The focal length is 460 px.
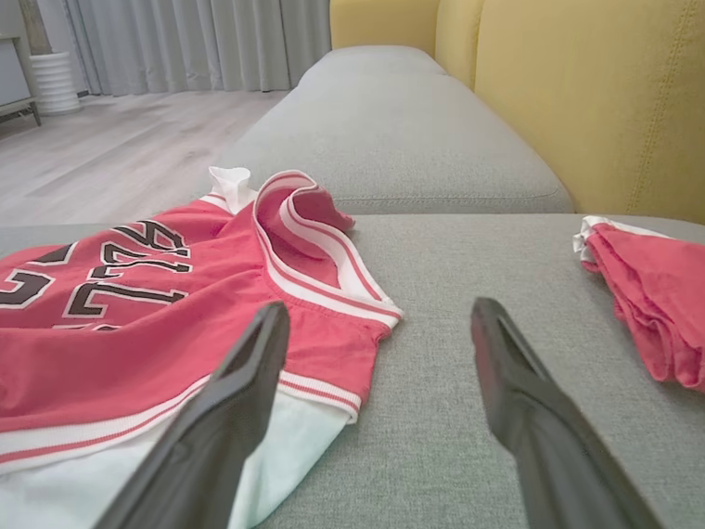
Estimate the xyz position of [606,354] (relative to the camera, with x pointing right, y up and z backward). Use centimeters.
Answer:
(14.4, -5.1, -25.1)

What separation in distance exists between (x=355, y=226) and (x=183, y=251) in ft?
0.49

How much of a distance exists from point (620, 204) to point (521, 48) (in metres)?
0.54

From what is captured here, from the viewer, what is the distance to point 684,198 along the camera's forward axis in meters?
0.53

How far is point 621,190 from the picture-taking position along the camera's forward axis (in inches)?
22.11

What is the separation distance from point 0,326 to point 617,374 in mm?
336

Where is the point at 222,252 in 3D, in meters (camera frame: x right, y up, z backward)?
(-0.097, 0.008, -0.348)

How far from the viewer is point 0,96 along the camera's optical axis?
2419mm

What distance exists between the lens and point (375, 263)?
34.7cm

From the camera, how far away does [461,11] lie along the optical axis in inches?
67.83

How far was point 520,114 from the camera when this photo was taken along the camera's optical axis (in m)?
0.95

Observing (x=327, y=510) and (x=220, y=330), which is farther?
(x=220, y=330)

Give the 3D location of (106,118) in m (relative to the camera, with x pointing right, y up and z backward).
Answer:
(-1.469, 0.872, -2.807)

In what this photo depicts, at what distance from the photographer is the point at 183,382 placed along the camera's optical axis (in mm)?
229

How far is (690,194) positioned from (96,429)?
0.62 m

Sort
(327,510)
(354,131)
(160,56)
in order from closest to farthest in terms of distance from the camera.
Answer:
(327,510), (354,131), (160,56)

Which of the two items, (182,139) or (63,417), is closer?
(63,417)

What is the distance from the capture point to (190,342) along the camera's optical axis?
0.26 metres

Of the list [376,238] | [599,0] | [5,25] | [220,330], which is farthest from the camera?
[5,25]

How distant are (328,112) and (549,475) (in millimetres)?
916

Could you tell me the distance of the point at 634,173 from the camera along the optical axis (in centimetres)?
54.2

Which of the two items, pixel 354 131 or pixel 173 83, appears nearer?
pixel 354 131

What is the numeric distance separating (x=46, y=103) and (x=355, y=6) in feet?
6.44
